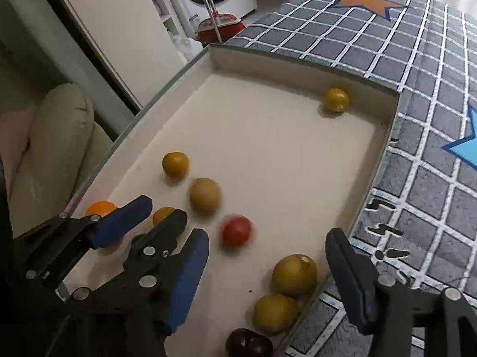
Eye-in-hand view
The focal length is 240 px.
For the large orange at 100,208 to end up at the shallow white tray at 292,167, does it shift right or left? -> right
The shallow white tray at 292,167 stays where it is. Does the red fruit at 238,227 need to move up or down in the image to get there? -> up
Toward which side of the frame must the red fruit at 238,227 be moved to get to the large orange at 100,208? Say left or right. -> left
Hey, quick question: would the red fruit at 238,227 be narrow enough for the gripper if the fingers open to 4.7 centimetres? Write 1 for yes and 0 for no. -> 1
